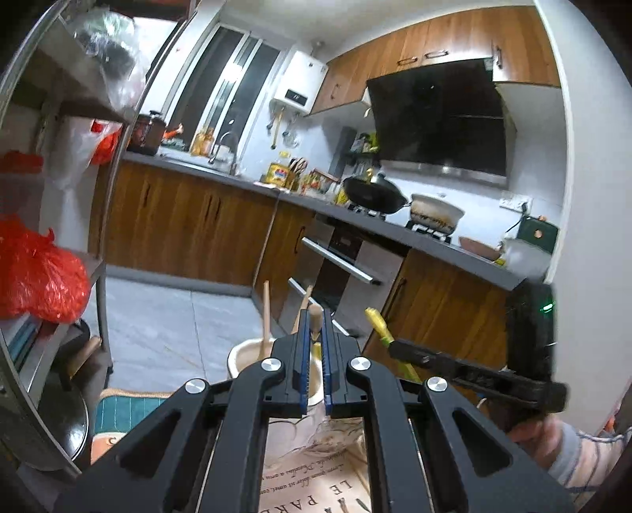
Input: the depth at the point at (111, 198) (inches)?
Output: 19.4 in
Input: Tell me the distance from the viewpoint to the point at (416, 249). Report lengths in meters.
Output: 0.671 m
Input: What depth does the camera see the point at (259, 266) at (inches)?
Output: 64.9 in
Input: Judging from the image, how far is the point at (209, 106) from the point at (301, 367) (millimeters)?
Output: 2237 mm
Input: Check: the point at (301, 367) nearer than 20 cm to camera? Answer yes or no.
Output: yes
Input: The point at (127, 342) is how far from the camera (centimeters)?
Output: 81.0 cm
